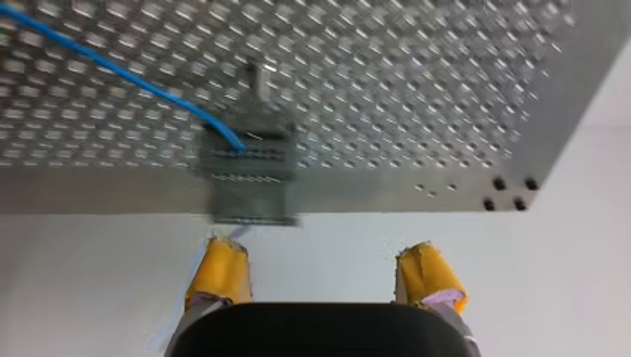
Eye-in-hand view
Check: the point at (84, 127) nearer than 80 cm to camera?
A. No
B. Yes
B.
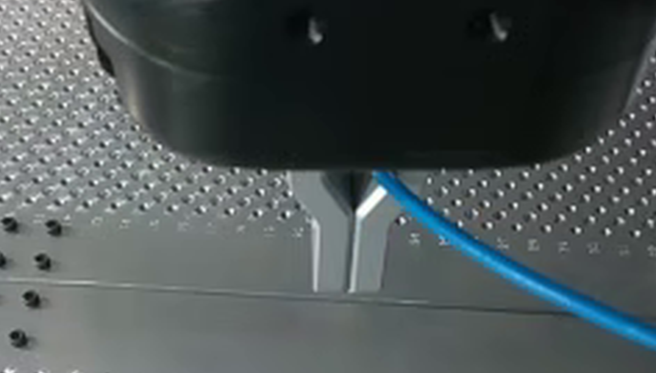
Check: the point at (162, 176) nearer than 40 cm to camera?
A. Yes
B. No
B.
